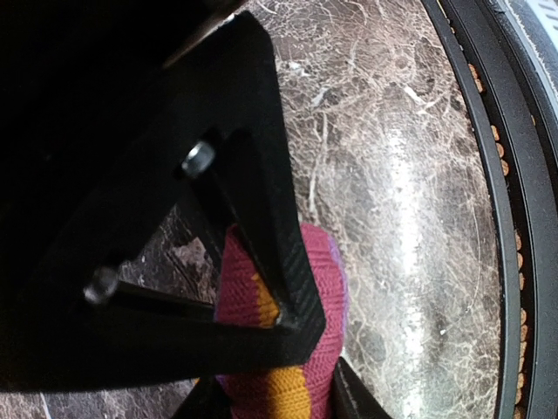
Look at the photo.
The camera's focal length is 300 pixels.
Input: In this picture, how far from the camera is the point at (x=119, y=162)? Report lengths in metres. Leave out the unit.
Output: 0.031
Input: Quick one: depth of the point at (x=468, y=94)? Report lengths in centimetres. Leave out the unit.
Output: 11.3
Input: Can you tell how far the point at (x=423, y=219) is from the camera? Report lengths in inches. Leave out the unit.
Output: 4.2
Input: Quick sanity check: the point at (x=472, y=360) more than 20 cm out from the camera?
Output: no
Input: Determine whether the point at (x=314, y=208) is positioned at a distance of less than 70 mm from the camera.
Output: no
